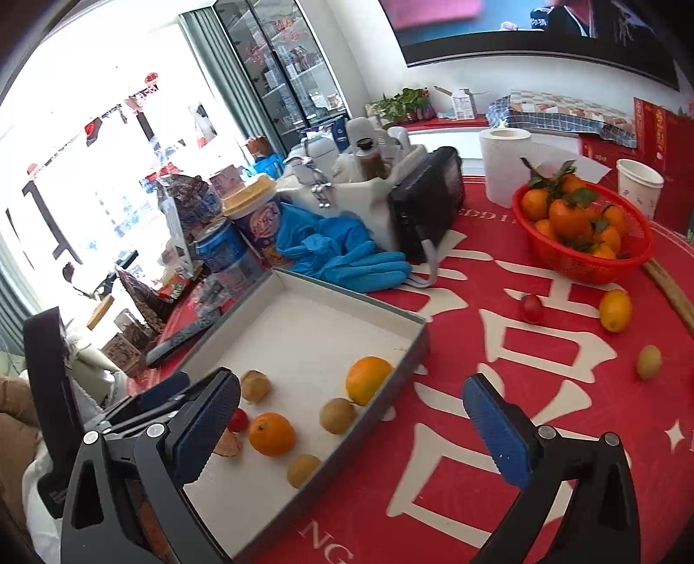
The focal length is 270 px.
For the point at 473,154 versus the point at 376,306, the deeper object is the point at 473,154.
The scene depth at the point at 160,125 is 228 centimetres.
The distance between the camera and the point at 157,385 comes out to 17 centimetres.
The distance from the camera to the point at 155,331 is 47 centimetres.
